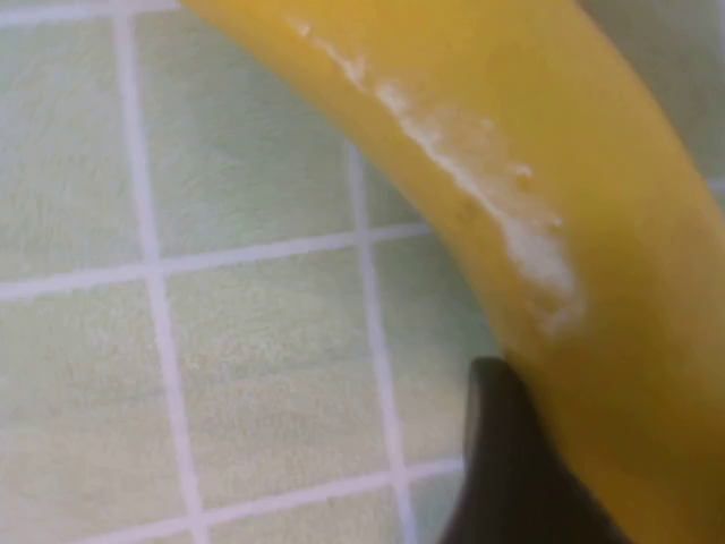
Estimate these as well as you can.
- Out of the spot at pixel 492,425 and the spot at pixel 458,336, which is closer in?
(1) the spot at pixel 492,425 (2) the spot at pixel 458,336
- 1
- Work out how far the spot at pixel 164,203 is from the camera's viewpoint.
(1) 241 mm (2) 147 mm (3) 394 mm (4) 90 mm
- 2
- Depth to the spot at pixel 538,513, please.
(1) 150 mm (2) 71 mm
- 2
